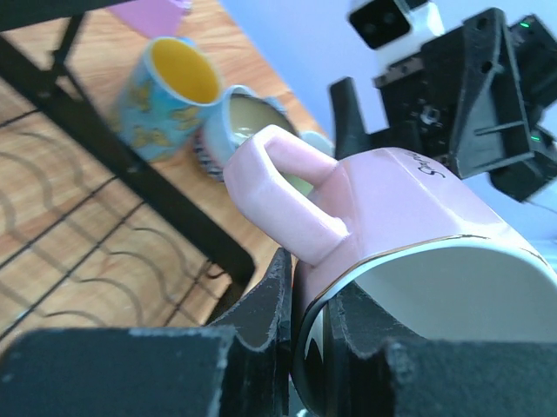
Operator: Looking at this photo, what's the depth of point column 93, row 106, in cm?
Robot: 34.1cm
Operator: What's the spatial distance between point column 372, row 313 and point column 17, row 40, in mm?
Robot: 491mm
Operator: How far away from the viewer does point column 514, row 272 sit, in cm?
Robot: 10.0cm
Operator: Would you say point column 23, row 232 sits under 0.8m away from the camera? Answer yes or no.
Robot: Yes
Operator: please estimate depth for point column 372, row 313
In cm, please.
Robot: 8.3cm
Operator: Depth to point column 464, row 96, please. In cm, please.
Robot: 22.3cm
